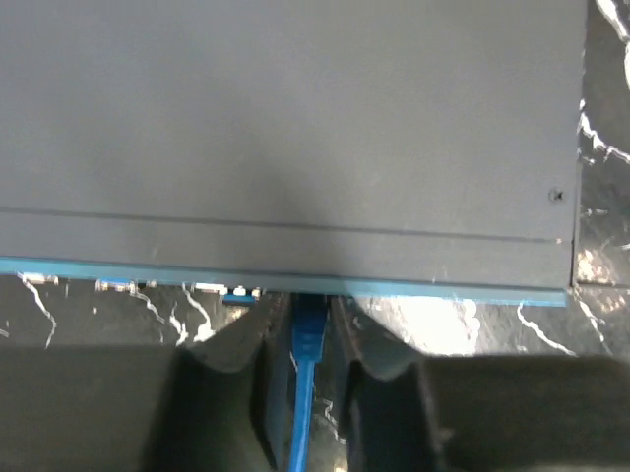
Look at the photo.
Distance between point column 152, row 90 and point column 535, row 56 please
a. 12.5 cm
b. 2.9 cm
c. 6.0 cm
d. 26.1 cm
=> a
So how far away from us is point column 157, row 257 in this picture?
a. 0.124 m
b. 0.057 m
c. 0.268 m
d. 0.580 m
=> a
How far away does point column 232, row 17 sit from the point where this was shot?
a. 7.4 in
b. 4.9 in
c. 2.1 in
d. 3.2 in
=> b
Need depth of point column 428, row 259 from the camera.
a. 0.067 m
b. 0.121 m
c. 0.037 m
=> b
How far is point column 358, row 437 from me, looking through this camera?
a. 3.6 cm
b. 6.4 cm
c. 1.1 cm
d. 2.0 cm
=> b
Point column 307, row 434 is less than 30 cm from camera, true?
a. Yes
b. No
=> a
